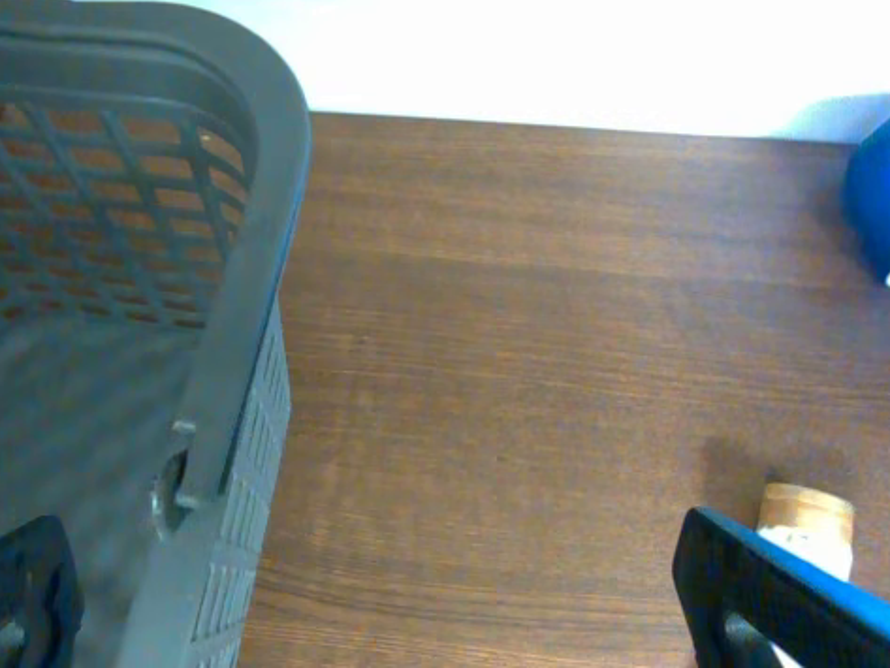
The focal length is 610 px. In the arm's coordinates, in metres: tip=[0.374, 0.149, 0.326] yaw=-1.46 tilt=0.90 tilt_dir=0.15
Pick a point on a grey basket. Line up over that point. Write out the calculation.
Grey basket: at (44, 271)
Spot straight below the gripper: (399, 601)
Error right in the image ≈ -0.237 m
Error up in the image ≈ 0.198 m
Image right, in the arm's axes = (cos(yaw), sin(yaw)) = (cos(-1.46), sin(-1.46)) = (0.111, -0.994)
Image up, in the arm's axes = (-sin(yaw), cos(yaw)) = (0.994, 0.111)
Move = error right × image right + error up × image up = -0.237 × (0.111, -0.994) + 0.198 × (0.994, 0.111) = (0.171, 0.258) m
New position = tip + move = (0.374, 0.149) + (0.171, 0.258) = (0.545, 0.407) m
Length of the move = √(0.171² + 0.258²) = 0.310 m
Already lined up (within 0.02 m)? 0.310 ≥ 0.02, so no
